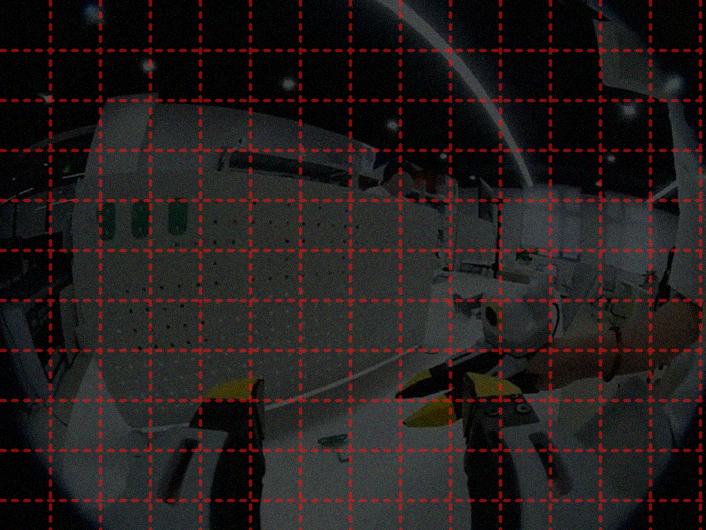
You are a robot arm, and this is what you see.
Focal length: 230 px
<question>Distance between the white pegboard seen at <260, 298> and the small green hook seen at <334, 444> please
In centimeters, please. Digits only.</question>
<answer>24.1</answer>
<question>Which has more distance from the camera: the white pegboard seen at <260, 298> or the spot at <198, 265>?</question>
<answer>white pegboard seen at <260, 298></answer>
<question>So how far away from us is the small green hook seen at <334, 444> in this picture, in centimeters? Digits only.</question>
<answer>27.2</answer>
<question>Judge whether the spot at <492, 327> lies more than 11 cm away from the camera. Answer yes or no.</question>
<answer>Yes.</answer>
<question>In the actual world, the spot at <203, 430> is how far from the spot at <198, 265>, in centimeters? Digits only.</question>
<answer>24.8</answer>
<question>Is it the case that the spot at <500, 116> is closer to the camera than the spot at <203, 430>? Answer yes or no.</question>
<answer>No.</answer>
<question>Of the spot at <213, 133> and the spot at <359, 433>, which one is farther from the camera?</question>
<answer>spot at <213, 133></answer>
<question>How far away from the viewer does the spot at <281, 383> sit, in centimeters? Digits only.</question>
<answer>34.4</answer>
